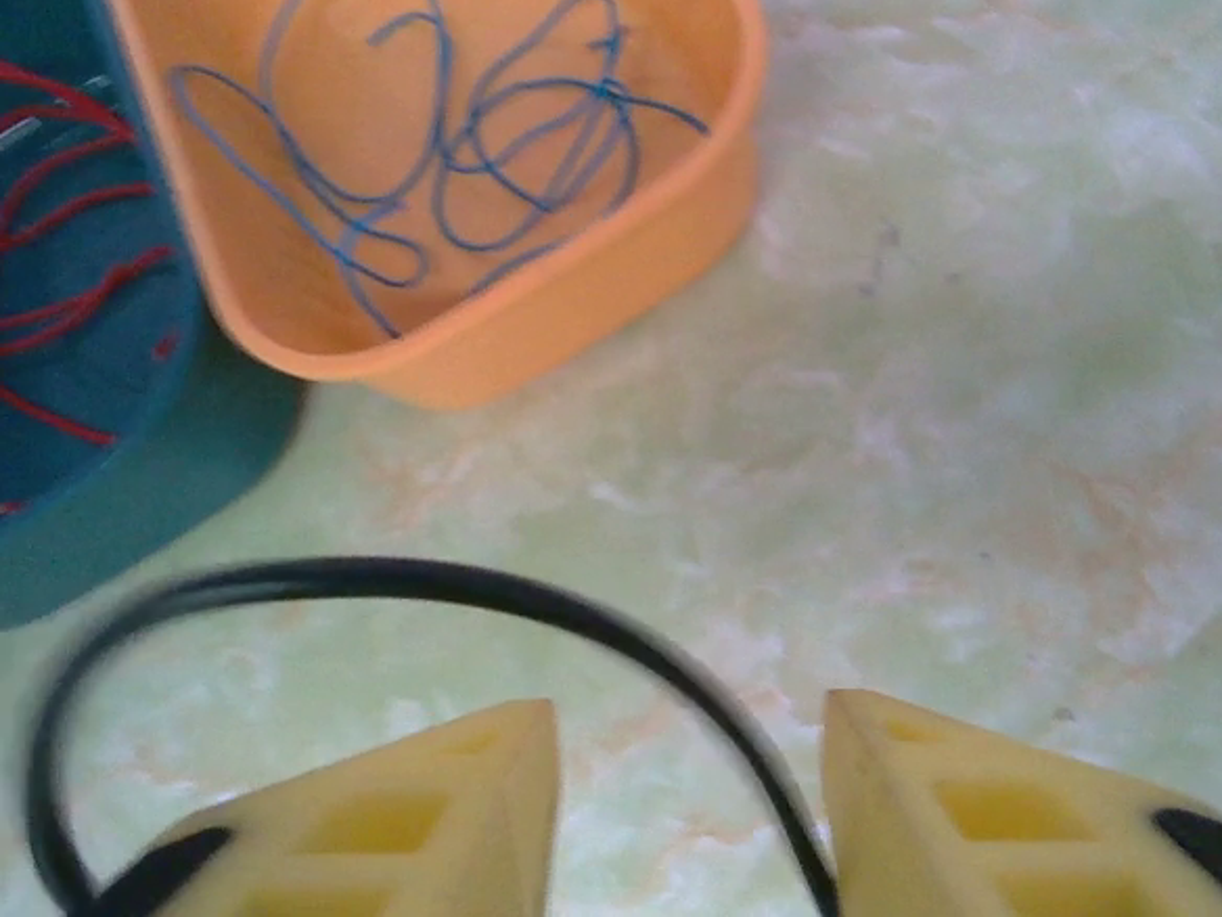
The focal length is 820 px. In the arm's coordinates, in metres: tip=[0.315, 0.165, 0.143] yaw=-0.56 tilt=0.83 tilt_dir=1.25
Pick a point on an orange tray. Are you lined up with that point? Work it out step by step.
Orange tray: at (702, 164)
Going straight down, the gripper lands at: (813, 728)
Gap right in the picture ~ -0.009 m
Gap up in the picture ~ 0.125 m
Picture right, in the arm's axes = (cos(yaw), sin(yaw)) = (cos(-0.56), sin(-0.56)) = (0.847, -0.531)
Picture up, in the arm's axes = (-sin(yaw), cos(yaw)) = (0.531, 0.847)
Move = gap right * picture right + gap up * picture up = -0.009 * (0.847, -0.531) + 0.125 * (0.531, 0.847) = (0.059, 0.111) m
New position = tip + move = (0.315, 0.165) + (0.059, 0.111) = (0.374, 0.276) m
Distance to move = sqrt(0.059**2 + 0.111**2) = 0.126 m
Lined up (within 0.02 m)? 0.126 >= 0.02, so no
